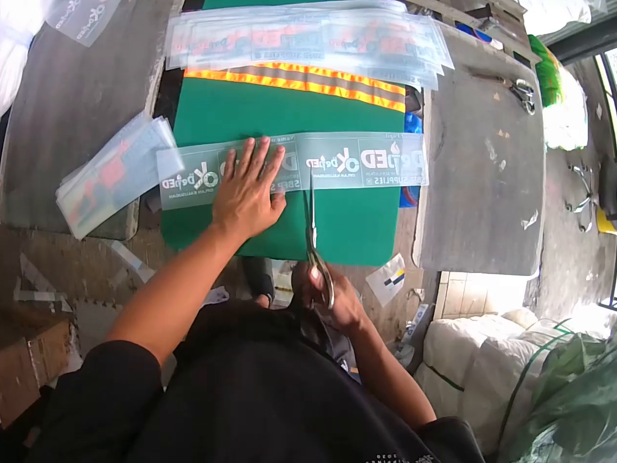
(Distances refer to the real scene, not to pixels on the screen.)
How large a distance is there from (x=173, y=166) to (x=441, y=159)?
1.594ft

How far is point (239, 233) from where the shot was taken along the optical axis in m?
0.43

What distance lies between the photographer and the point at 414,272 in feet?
4.67

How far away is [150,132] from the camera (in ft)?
1.43

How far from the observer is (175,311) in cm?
32.6

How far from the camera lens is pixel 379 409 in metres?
0.32

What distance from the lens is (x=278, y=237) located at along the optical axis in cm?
51.0

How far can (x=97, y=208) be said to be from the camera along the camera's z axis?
0.42 m

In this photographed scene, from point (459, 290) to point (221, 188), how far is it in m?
1.60

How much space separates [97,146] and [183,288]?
317mm

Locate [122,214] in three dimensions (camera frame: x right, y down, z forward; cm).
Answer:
(-32.0, -3.0, 44.6)

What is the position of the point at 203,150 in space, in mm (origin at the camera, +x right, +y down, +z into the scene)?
(-172, -135, 462)

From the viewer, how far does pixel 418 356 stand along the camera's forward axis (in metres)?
1.43

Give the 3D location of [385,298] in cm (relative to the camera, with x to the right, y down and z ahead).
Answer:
(37.5, 32.1, 139.8)

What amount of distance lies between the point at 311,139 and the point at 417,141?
20.5 cm

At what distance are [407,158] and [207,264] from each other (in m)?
0.39

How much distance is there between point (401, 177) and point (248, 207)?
0.905 ft

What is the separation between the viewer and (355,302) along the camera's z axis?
425mm
